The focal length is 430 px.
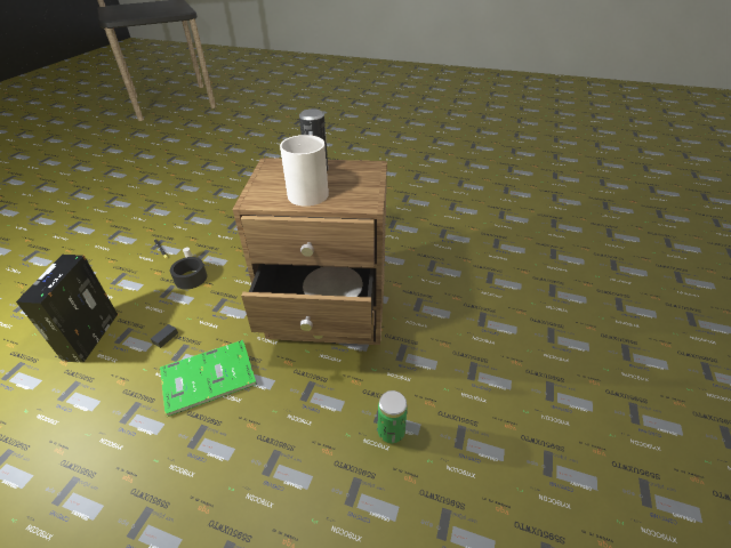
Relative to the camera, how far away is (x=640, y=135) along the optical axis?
206.4cm

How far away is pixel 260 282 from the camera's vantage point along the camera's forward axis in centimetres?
99.1

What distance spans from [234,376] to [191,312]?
288 mm

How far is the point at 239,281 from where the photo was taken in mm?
1312

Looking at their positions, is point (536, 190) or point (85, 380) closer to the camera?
point (85, 380)

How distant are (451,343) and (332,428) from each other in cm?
38.2

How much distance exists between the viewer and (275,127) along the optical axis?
2.18m

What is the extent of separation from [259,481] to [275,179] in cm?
63.6

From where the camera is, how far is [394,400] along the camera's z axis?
2.840 ft

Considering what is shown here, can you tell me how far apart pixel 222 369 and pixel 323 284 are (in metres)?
0.32

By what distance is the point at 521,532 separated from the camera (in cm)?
79.0

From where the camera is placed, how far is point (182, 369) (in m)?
1.05

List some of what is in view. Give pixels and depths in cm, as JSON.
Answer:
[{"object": "box", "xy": [69, 307], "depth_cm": 103.0}, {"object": "plate", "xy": [332, 282], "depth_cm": 108.2}, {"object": "book", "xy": [206, 377], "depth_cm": 103.6}, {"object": "block", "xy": [165, 336], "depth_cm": 112.5}]

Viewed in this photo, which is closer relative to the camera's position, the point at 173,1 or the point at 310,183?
the point at 310,183

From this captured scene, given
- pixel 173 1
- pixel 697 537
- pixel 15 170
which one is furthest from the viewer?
pixel 173 1

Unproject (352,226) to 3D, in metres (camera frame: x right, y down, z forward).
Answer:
(-0.026, -0.095, 0.863)

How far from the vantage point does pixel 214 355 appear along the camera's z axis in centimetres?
108.5

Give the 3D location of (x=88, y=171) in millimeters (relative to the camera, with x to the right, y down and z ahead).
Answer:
(-1192, -440, 1846)
